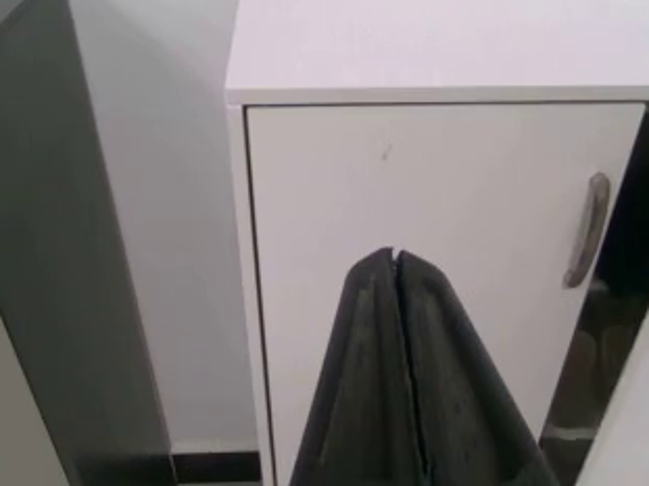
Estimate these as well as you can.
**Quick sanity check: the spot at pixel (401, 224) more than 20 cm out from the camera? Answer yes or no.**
yes

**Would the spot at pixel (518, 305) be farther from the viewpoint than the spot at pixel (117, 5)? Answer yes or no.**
no

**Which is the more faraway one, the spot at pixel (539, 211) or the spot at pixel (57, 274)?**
The spot at pixel (57, 274), by depth.

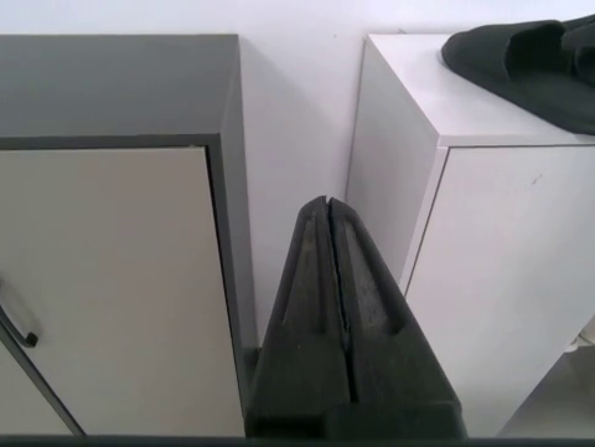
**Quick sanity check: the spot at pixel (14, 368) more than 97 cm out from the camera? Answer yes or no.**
no

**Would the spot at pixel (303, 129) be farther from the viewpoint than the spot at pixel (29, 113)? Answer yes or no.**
yes

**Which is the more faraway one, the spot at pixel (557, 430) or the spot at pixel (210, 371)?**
The spot at pixel (557, 430), by depth.

